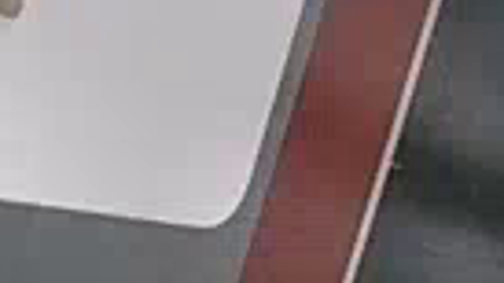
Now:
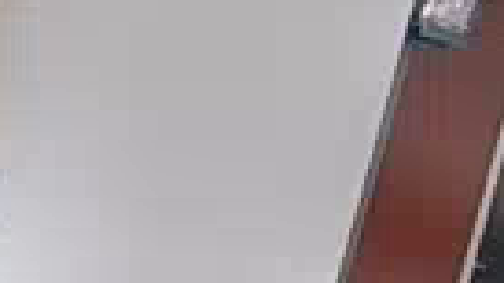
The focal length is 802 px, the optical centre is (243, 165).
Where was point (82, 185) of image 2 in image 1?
[100, 29]
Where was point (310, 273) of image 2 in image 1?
[247, 113]
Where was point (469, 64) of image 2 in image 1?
out of view
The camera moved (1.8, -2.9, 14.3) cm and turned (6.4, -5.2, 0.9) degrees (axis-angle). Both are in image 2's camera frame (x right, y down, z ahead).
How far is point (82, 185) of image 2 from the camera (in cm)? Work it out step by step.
Same point in image 1: (100, 29)
Lens distortion: small
With the camera's turn undone = (100, 29) rotated by (-6.4, 5.2, -0.9) degrees = (174, 123)
Disparity in x = 174 - 82 = 92 px
Pixels from centre = 174 - 243 = -69 px
Depth = (focal length * move right - pixels from centre * move ahead) / disparity = (802 * 1.8 - (-69) * 14.3) / 92 = (1443.6 - (-986.7)) / 92 = 2430.3 / 92 = 26.4 cm
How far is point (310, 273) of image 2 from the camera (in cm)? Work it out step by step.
Same point in image 1: (247, 113)
Lens distortion: small
With the camera's turn undone = (247, 113) rotated by (-6.4, 5.2, -0.9) degrees = (320, 202)
Disparity in y = 202 - 273 = -71 px
Pixels from centre = 202 - 165 = 37 px
Depth = (focal length * move down - pixels from centre * move ahead) / disparity = (802 * (-2.9) - 37 * 14.3) / (-71) = (-2325.8 - 529.1) / (-71) = -2854.9 / (-71) = 40.2 cm
